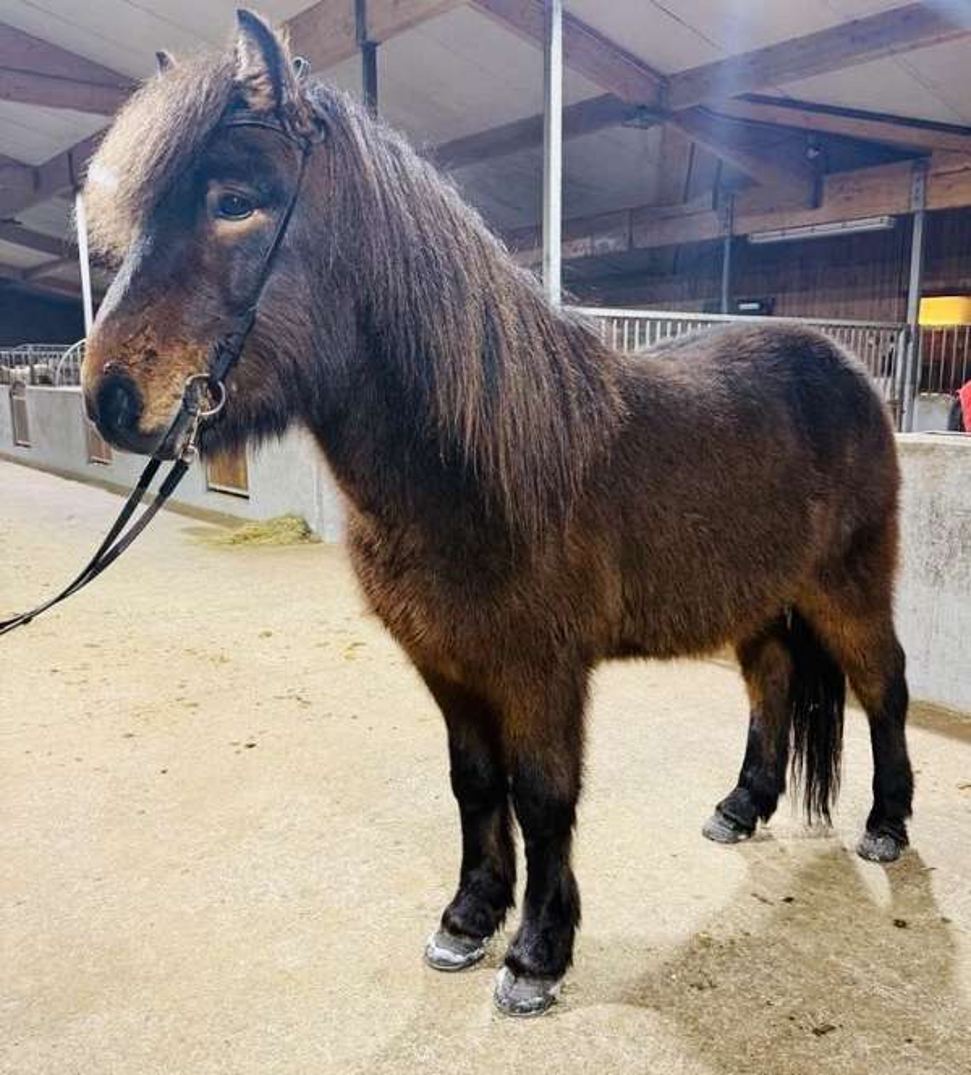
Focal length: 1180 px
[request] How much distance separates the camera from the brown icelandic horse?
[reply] 2.10 m
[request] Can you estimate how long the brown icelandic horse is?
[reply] 1.95 m
